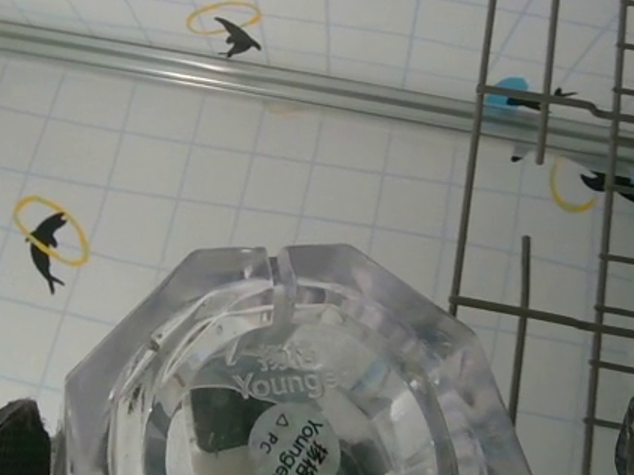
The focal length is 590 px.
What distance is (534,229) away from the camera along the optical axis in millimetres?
696

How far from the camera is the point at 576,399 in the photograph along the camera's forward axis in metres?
0.655

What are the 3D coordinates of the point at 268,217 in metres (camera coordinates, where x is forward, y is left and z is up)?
(0.708, 0.059, 0.025)

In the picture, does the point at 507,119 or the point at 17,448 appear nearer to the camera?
the point at 17,448

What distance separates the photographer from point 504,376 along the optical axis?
2.172 ft

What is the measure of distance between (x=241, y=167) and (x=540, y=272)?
377 millimetres

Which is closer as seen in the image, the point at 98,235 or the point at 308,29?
the point at 308,29

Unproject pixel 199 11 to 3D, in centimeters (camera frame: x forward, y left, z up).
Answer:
(62.4, 12.7, 24.3)

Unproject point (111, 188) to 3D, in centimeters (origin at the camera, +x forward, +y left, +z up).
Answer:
(71.7, 25.1, 6.0)

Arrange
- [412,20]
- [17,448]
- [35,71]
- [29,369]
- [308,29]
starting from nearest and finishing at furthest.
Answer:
[17,448]
[412,20]
[308,29]
[29,369]
[35,71]

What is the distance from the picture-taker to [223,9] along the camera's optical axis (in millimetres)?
612

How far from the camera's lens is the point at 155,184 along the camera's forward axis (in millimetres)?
718

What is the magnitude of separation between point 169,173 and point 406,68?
310 millimetres

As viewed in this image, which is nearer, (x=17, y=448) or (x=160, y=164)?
(x=17, y=448)

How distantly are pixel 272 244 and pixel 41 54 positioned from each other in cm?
37.8

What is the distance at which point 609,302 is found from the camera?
0.673 meters

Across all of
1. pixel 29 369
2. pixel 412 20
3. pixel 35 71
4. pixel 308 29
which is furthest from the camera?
pixel 35 71

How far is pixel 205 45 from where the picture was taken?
694 mm

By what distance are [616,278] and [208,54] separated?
0.547 meters

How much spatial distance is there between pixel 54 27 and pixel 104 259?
0.297 metres

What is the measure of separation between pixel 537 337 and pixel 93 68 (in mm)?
628

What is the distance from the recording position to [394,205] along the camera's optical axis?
2.321 feet

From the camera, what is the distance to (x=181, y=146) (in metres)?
0.726
